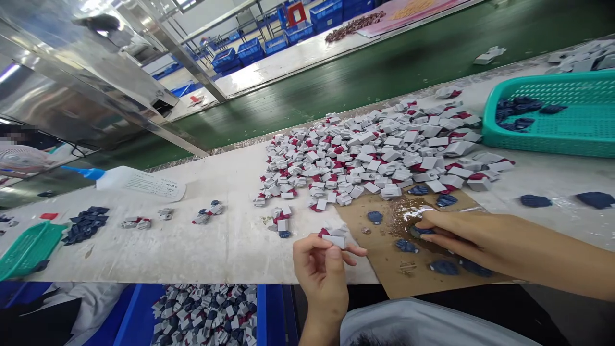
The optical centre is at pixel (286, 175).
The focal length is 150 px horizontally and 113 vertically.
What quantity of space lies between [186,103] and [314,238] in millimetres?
1205

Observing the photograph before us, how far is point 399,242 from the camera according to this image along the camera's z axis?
203 millimetres

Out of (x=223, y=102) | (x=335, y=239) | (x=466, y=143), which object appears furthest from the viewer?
(x=223, y=102)

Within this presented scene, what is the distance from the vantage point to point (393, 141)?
10.19 inches

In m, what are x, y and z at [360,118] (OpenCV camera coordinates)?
(0.165, -0.168, 0.339)

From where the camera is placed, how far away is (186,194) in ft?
1.395

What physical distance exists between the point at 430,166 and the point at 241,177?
0.370 metres

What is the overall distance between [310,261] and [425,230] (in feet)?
0.512

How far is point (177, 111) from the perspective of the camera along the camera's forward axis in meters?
0.880

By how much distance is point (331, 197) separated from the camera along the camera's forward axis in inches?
10.50

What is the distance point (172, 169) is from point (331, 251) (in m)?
0.591

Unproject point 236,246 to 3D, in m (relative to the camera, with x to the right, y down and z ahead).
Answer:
(-0.095, 0.182, 0.291)

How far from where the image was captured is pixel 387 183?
233mm

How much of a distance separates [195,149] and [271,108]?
481.0 cm

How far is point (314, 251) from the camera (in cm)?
18.7

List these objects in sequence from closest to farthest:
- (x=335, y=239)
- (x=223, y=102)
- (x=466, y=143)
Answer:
(x=335, y=239)
(x=466, y=143)
(x=223, y=102)

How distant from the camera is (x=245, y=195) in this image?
354 mm

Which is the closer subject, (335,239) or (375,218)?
(335,239)

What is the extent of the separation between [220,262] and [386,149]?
0.404 m

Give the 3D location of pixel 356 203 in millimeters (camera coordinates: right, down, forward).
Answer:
(119, 62, 256)

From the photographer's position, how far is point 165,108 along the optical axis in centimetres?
100.4
